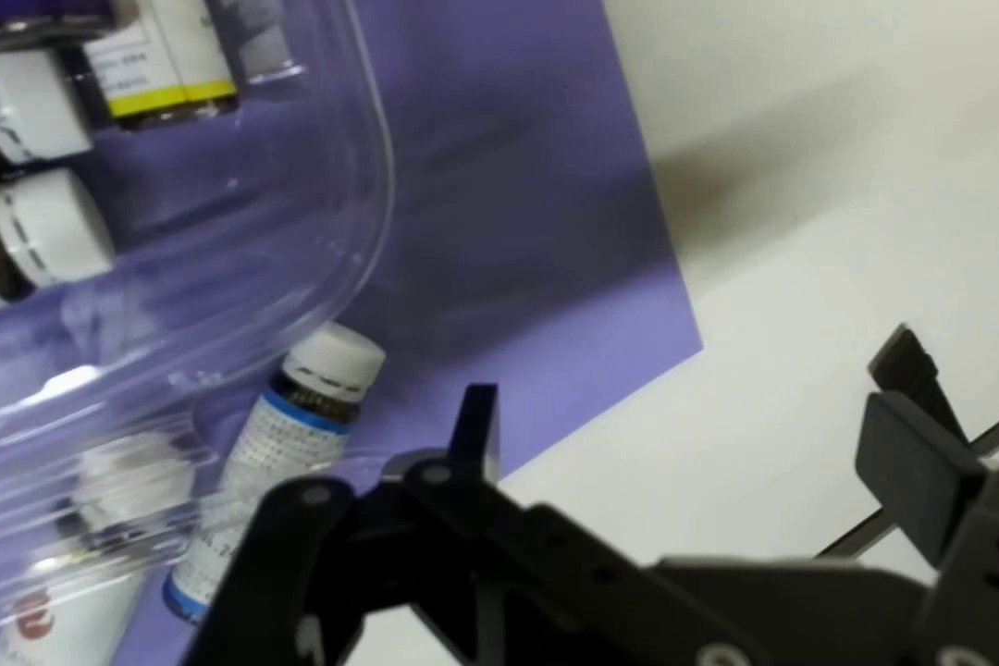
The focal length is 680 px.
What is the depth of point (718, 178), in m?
0.226
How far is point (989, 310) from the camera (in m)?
0.319
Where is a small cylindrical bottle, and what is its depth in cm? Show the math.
Position in the image: (24, 126)
Opposite edges: (25, 51), (27, 164)
Size in pixels = sqrt((27 - 25)^2 + (164 - 51)^2) = 113 px
Real size ≈ 2.0 cm
Depth = focal length * real size / size in pixels = 680 * 2.0 / 113 = 12.0 cm
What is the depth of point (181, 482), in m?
0.157
